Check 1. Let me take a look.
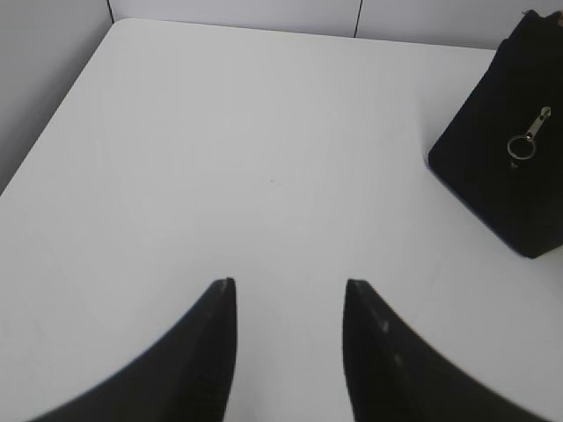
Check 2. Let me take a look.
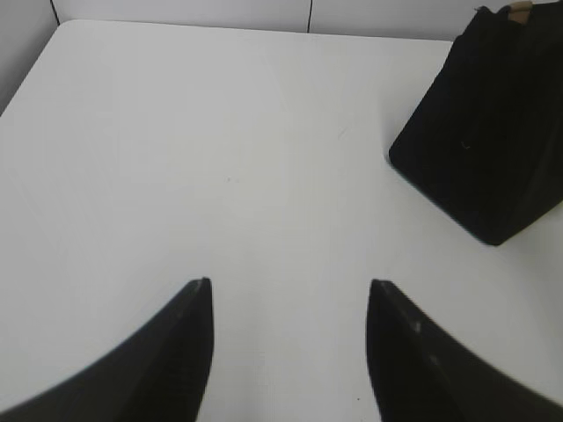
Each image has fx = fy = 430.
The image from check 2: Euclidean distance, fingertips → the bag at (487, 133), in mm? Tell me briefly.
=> Around 353 mm to the bag at (487, 133).
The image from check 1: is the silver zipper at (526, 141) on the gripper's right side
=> Yes
